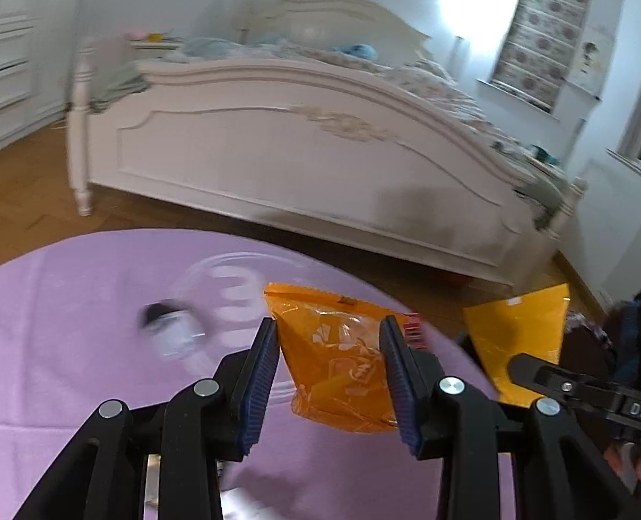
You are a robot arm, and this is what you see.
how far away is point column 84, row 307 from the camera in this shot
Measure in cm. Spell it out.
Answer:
Twenty-two centimetres.
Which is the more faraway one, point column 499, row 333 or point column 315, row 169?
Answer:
Point column 315, row 169.
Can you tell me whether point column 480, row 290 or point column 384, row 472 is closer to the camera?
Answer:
Point column 384, row 472.
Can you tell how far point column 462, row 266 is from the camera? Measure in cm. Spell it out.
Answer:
One hundred twenty-three centimetres.
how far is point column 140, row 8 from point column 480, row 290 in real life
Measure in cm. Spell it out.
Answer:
Three hundred ten centimetres.
